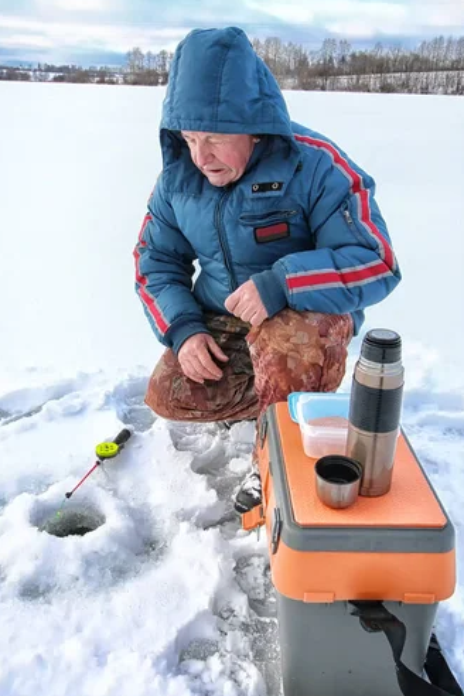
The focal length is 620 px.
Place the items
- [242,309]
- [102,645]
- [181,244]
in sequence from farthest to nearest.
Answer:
[181,244], [242,309], [102,645]

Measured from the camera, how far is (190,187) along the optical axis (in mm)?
1879

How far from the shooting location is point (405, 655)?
1168mm

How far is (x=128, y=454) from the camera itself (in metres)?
2.03

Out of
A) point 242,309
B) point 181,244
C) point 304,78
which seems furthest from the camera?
point 304,78

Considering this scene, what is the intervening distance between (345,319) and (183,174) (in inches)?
26.1

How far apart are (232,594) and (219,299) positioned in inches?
36.8

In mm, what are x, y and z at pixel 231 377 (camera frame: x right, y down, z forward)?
(-3, 96, 2061)

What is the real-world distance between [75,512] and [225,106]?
1198mm

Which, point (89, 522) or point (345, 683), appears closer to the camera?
point (345, 683)

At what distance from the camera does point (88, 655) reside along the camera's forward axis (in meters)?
1.32

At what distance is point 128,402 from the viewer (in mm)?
2392

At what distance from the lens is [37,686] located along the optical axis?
1.26 m

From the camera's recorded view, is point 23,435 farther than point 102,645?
Yes

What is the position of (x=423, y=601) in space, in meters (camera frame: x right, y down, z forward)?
(0.33, 0.44, 1.09)

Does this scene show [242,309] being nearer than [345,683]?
No

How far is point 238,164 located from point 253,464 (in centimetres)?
89

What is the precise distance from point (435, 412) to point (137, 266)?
46.9 inches

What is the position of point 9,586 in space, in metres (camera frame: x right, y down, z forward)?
(-0.54, 0.58, 1.50)

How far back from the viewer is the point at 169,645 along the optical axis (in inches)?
53.3

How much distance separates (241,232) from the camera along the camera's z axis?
5.94ft

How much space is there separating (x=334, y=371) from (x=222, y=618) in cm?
74

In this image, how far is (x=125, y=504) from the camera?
1783mm
